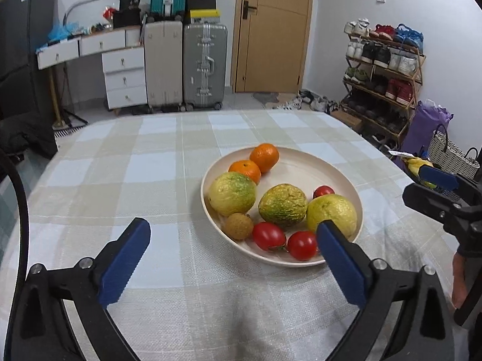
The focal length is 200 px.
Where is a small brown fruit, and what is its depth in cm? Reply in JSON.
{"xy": [238, 225], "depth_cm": 21.9}
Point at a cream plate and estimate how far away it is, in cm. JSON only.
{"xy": [305, 165], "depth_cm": 35.6}
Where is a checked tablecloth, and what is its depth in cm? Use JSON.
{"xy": [158, 165], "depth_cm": 35.2}
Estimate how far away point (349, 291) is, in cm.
6.3
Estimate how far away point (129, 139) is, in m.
0.423
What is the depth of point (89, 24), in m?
1.461
